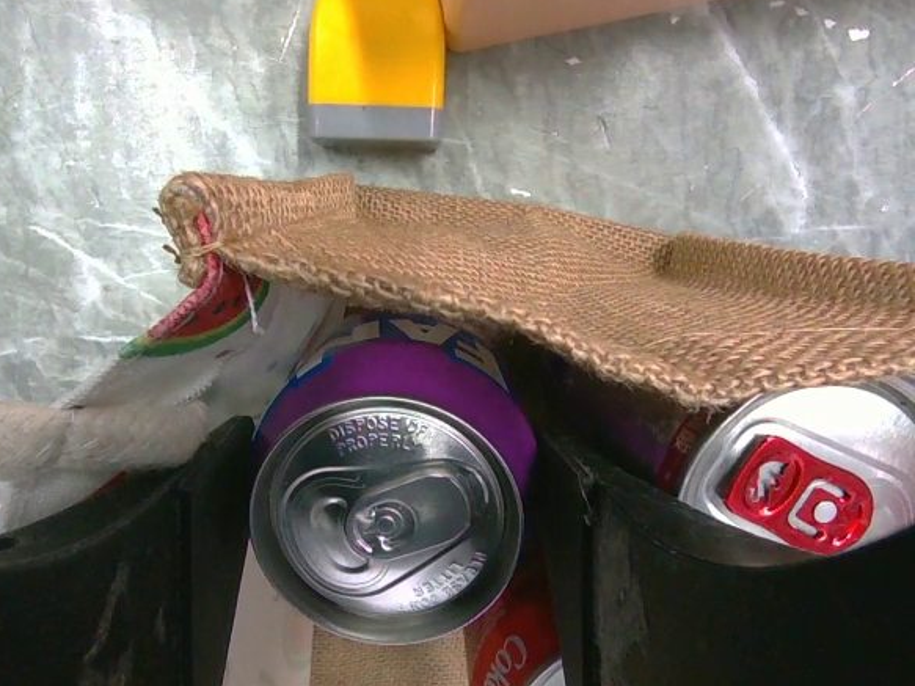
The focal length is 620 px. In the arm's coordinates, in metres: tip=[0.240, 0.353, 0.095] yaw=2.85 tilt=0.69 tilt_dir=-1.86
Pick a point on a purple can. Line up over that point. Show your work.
Purple can: at (397, 448)
Where the gripper would land: (411, 427)
Offset right in the picture ≈ -0.002 m
Offset up in the picture ≈ 0.012 m (measured parallel to the ground, though from here the point appears below the landing spot)
Picture right, in the arm's axes = (cos(yaw), sin(yaw)) = (cos(2.85), sin(2.85)) = (-0.958, 0.287)
Picture up, in the arm's axes = (-sin(yaw), cos(yaw)) = (-0.287, -0.958)
Move = offset right × picture right + offset up × picture up = -0.002 × (-0.958, 0.287) + 0.012 × (-0.287, -0.958) = (-0.002, -0.012) m
Goal = tip + move = (0.240, 0.353) + (-0.002, -0.012) = (0.238, 0.341) m
Length of the move = √((-0.002)² + (-0.012)²) = 0.012 m
Lined up before moving (within 0.02 m)? 0.012 < 0.02, so yes
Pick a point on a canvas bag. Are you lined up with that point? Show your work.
Canvas bag: at (707, 322)
Where the gripper would land: (411, 427)
Offset right in the picture ≈ 0.052 m
Offset up in the picture ≈ 0.030 m
Picture right, in the arm's axes = (cos(yaw), sin(yaw)) = (cos(2.85), sin(2.85)) = (-0.958, 0.287)
Picture up, in the arm's axes = (-sin(yaw), cos(yaw)) = (-0.287, -0.958)
Move = offset right × picture right + offset up × picture up = 0.052 × (-0.958, 0.287) + 0.030 × (-0.287, -0.958) = (-0.058, -0.014) m
Goal = tip + move = (0.240, 0.353) + (-0.058, -0.014) = (0.182, 0.339) m
Length of the move = √((-0.058)² + (-0.014)²) = 0.060 m
Lined up (within 0.02 m)? 0.060 ≥ 0.02, so no
